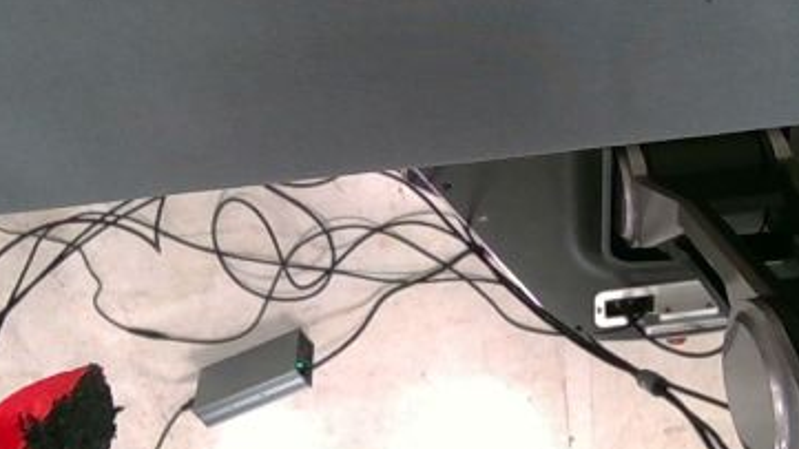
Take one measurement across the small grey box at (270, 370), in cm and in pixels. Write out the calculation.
Actual size: about 21.4 cm
Endpoints: (195, 402), (313, 353)
Size in the image = sqrt((313 - 195)^2 + (402 - 353)^2) = 128 px
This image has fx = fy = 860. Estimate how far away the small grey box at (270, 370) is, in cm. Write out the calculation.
Distance from the camera = focal length * actual size / size in the image = 860 * 21.4 / 128 = 143.8 cm
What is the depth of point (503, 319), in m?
1.437
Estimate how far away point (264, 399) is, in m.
1.389
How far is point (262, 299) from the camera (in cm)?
138.8
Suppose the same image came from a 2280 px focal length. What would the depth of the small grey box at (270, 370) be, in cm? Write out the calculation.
Distance from the camera = focal length * actual size / size in the image = 2280 * 21.4 / 128 = 381.2 cm
